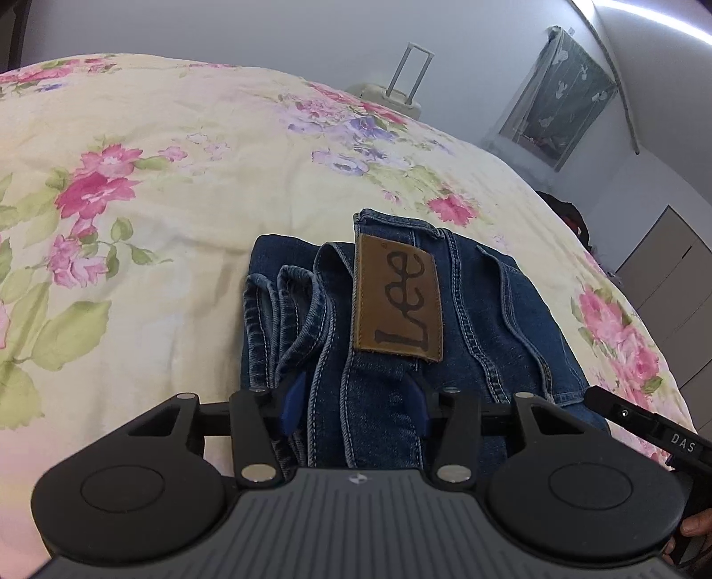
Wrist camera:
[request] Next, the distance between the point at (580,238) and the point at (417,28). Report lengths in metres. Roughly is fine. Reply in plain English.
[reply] approx 2.13 m
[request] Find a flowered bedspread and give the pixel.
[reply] (178,201)
